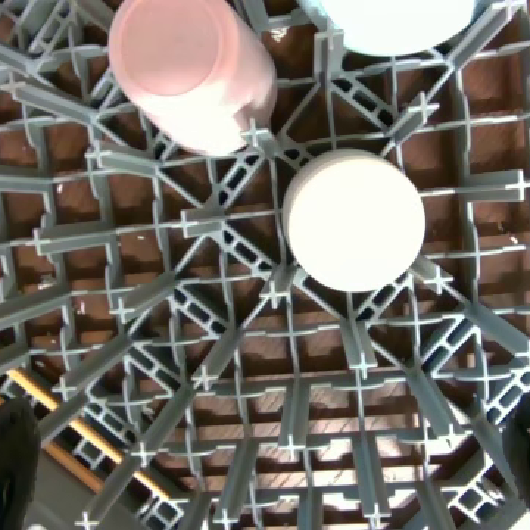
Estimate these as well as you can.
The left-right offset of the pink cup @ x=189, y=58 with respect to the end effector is 32 mm to the left.
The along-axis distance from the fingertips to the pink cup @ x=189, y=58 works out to 138 mm.
